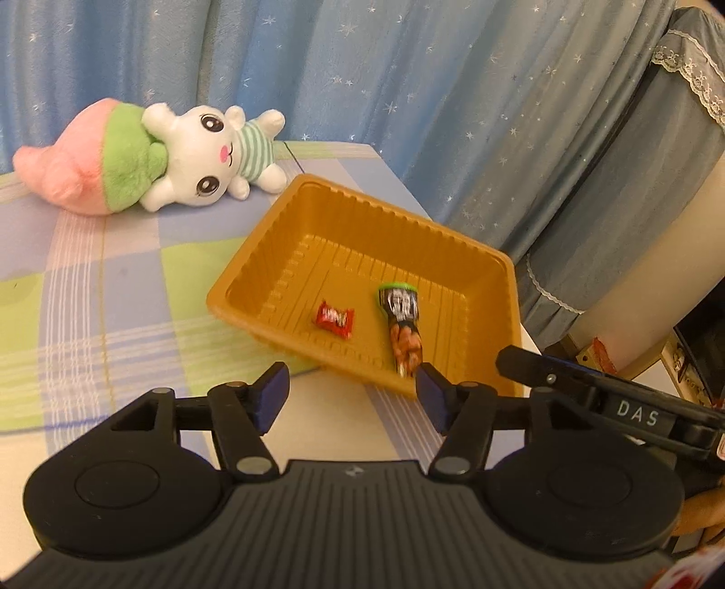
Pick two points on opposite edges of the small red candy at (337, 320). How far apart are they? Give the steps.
Physical size ≈ 3.7 cm
Edges: (315, 314), (352, 325)
Size in the image = √((352 − 315)² + (325 − 314)²) = 39 px
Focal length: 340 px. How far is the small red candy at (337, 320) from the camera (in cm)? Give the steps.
Distance = focal length × physical size ÷ size in the image = 340 × 3.7 ÷ 39 = 32.3 cm
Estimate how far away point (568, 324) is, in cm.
124.5
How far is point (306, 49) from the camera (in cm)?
49.1
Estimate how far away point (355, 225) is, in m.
0.388
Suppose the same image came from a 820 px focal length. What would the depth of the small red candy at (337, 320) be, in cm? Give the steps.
Distance = focal length × physical size ÷ size in the image = 820 × 3.7 ÷ 39 = 77.8 cm
